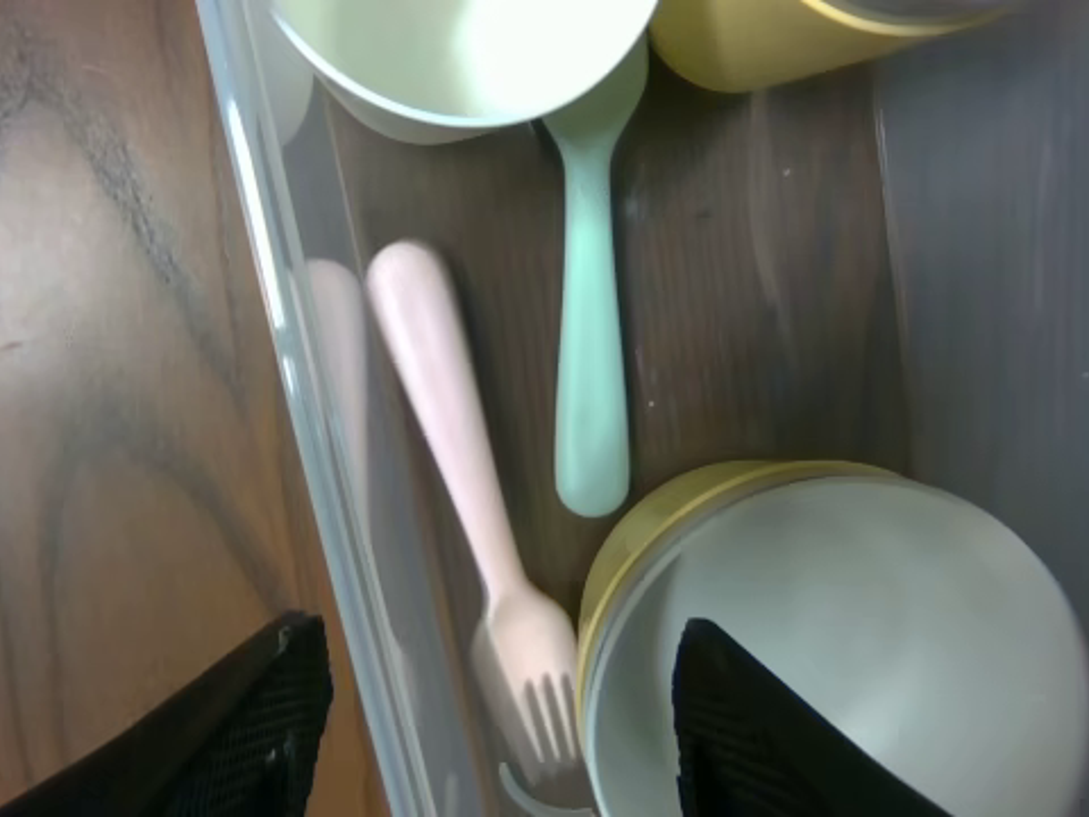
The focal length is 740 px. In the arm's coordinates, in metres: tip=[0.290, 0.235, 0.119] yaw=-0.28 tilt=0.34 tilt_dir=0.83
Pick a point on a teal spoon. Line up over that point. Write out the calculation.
Teal spoon: at (586, 123)
Spot straight below the gripper: (427, 470)
Gap right in the picture ≈ 0.045 m
Gap up in the picture ≈ 0.100 m
Picture right, in the arm's axes = (cos(yaw), sin(yaw)) = (cos(-0.28), sin(-0.28)) = (0.961, -0.276)
Picture up, in the arm's axes = (-sin(yaw), cos(yaw)) = (0.276, 0.961)
Move = gap right × picture right + gap up × picture up = 0.045 × (0.961, -0.276) + 0.100 × (0.276, 0.961) = (0.071, 0.084) m
Target = tip + move = (0.290, 0.235) + (0.071, 0.084) = (0.361, 0.319) m
Distance to move = √(0.071² + 0.084²) = 0.110 m
Already lined up (within 0.02 m)? 0.110 ≥ 0.02, so no
